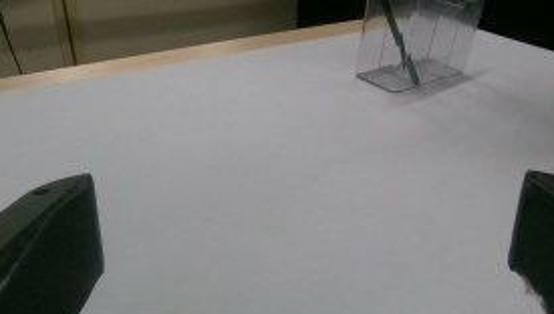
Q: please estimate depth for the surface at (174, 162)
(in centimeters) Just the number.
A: 31.6
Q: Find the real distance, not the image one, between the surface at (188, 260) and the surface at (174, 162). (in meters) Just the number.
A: 0.099
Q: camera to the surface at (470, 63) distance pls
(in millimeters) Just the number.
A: 546
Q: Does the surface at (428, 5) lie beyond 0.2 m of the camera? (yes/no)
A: Yes.
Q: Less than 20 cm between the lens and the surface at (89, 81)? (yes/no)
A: No.
